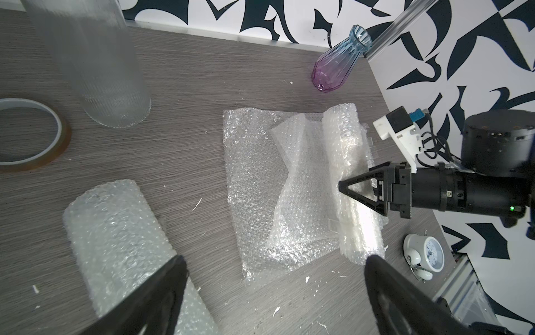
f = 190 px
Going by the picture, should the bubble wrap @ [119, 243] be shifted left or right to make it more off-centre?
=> left
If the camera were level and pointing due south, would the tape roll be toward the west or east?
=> east
